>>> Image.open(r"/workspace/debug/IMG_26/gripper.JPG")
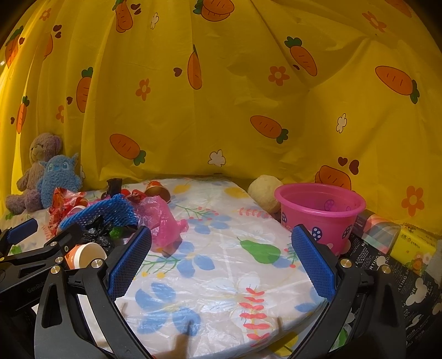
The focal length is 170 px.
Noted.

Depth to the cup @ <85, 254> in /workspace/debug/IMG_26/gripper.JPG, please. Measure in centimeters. 17.9 cm
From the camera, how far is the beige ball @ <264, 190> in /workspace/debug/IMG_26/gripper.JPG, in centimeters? 56.1 cm
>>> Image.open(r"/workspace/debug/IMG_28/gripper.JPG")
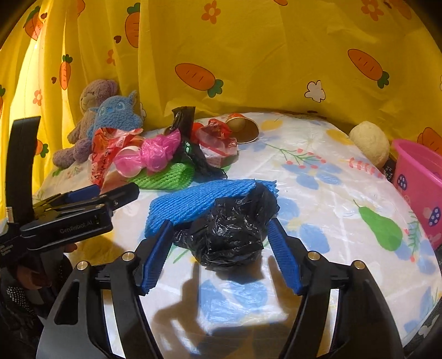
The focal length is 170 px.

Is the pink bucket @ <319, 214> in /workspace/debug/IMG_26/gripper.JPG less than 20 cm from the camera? Nope
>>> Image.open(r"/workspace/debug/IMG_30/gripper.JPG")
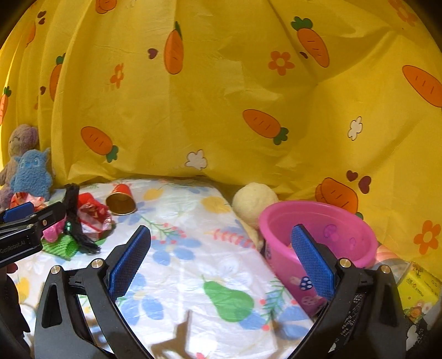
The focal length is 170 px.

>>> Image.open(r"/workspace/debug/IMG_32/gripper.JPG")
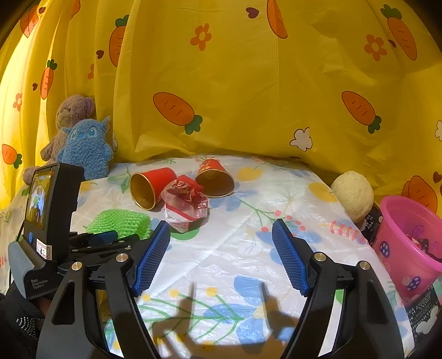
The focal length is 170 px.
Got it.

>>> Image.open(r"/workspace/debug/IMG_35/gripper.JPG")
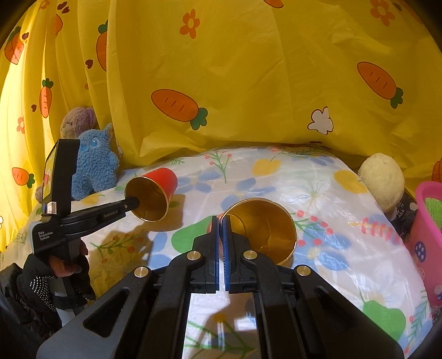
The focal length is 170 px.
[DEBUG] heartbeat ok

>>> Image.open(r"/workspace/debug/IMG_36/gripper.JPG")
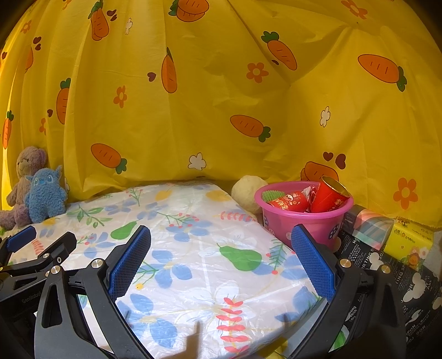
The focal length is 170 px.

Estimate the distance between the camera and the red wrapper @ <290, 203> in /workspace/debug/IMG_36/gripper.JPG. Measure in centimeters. 32.8 cm
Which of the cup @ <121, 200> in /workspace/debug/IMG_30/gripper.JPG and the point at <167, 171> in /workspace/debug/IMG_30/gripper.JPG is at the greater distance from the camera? The point at <167, 171> in /workspace/debug/IMG_30/gripper.JPG
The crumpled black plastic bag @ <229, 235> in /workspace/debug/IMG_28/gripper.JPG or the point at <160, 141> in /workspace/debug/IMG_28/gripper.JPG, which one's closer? The crumpled black plastic bag @ <229, 235> in /workspace/debug/IMG_28/gripper.JPG
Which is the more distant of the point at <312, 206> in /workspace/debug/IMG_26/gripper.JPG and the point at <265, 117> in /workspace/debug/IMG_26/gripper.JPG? The point at <265, 117> in /workspace/debug/IMG_26/gripper.JPG
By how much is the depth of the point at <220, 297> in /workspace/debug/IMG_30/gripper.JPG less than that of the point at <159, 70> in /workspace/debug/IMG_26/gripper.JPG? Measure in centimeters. 24.0 cm
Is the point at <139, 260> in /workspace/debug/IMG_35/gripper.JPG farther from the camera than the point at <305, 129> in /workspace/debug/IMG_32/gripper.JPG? Nope
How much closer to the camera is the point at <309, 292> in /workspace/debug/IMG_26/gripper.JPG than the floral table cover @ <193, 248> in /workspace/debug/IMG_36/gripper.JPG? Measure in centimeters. 12.7 cm
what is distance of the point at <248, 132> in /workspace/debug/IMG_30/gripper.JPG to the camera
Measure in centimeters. 54.3 cm
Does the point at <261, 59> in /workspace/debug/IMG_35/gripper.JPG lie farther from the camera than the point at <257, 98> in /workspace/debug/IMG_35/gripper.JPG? Nope
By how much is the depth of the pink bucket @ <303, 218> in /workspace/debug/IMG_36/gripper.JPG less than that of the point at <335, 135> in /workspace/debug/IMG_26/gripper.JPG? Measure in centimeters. 22.1 cm
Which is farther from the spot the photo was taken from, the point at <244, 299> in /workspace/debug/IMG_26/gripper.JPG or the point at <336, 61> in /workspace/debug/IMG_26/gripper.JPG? The point at <336, 61> in /workspace/debug/IMG_26/gripper.JPG
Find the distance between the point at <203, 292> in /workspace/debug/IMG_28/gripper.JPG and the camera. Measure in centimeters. 13.1 cm
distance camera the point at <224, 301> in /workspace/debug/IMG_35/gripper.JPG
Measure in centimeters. 14.8 cm
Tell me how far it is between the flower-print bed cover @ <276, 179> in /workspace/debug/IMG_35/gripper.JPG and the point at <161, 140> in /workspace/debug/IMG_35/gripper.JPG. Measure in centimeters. 30.8 cm
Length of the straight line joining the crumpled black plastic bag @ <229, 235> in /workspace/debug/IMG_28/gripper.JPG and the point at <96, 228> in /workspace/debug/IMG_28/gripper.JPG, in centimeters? 9.7 cm
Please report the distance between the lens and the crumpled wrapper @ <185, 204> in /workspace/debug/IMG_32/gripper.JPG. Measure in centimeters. 24.5 cm
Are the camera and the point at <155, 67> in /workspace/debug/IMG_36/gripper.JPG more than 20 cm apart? Yep
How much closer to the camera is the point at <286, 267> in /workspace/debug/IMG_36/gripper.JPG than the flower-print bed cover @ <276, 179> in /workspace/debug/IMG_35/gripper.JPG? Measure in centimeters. 6.3 cm
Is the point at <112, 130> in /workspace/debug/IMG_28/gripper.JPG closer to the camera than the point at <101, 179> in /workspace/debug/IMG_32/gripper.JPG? Yep
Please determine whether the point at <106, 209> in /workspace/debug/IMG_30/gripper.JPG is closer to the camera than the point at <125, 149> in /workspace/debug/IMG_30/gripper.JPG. Yep
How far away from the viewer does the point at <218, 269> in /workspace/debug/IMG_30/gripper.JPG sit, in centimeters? 25.8 cm
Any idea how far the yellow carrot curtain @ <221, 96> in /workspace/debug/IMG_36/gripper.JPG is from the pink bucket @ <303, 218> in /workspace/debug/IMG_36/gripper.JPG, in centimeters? 52.2 cm
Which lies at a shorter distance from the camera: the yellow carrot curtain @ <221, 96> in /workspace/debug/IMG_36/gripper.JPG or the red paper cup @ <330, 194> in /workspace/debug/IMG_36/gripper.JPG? The red paper cup
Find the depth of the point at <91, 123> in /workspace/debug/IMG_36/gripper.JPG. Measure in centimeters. 47.3 cm
